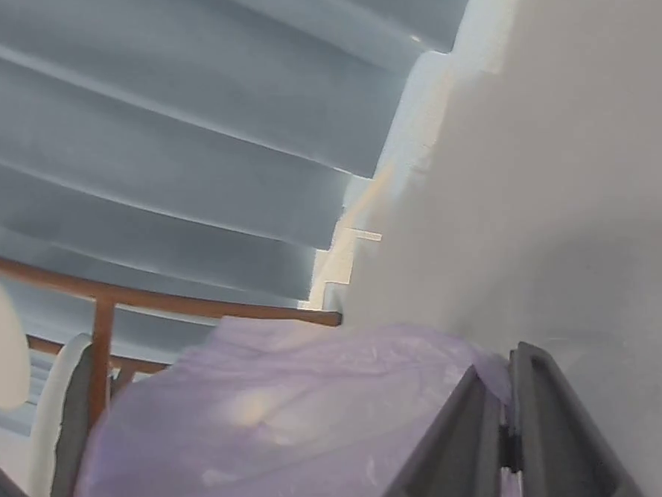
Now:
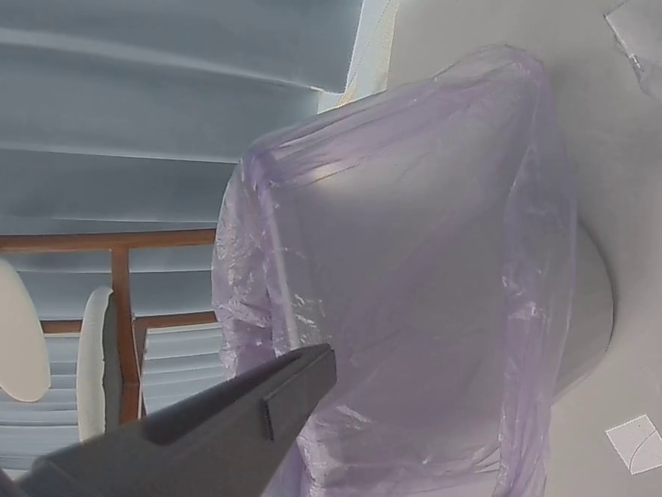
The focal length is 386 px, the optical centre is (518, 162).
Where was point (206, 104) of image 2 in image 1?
[220, 164]
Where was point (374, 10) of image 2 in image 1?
[422, 87]
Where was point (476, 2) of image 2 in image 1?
[547, 108]
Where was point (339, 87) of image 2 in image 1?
[369, 172]
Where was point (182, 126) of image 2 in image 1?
[189, 184]
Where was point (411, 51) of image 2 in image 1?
[456, 151]
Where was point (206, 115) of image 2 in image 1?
[218, 177]
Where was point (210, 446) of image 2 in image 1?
on the gripper
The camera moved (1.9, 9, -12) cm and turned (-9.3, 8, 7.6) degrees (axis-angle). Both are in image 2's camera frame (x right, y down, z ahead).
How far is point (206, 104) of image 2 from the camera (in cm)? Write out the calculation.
In image 1: (220, 164)
Lens distortion: too large to triangulate
Depth by eye ≈ 54.5 cm
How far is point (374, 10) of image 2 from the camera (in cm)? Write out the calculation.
In image 1: (422, 87)
Lens distortion: too large to triangulate
Depth by eye ≈ 60.5 cm
